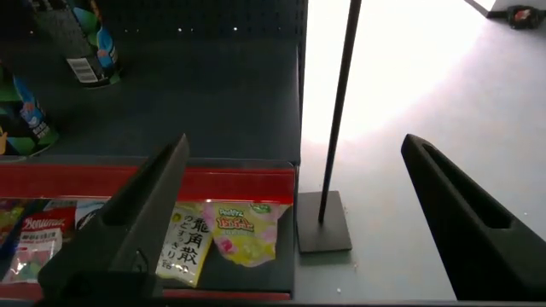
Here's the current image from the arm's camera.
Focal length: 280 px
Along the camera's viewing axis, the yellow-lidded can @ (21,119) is 10.9in out.
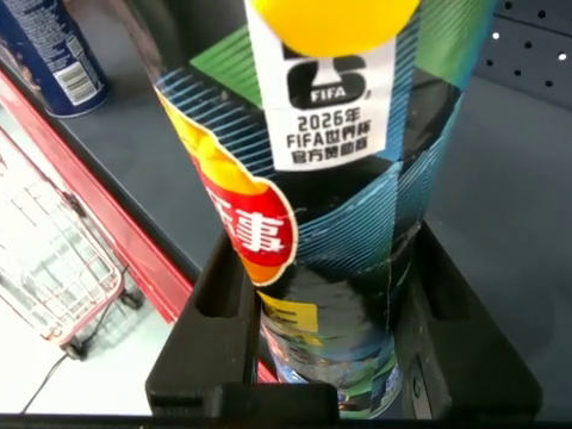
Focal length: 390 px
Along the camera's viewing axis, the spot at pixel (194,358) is 2.9in out.
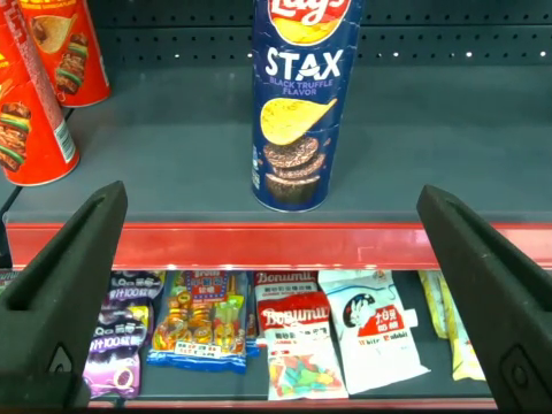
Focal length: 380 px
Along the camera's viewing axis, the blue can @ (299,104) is 9.4in out.
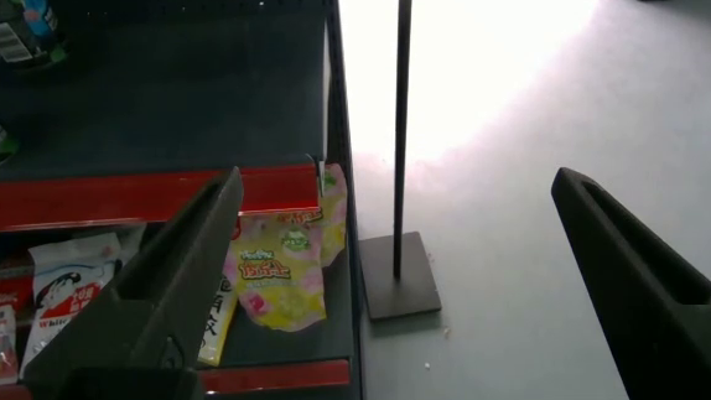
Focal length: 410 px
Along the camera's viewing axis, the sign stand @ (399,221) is 42.1in out.
